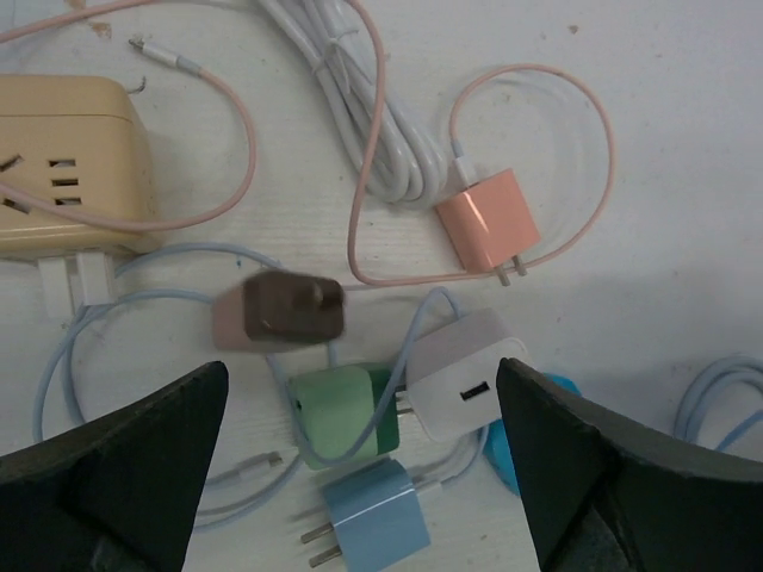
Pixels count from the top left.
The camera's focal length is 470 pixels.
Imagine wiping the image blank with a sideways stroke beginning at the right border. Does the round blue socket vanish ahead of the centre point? Yes.
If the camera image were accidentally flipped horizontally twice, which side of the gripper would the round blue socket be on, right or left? Right.
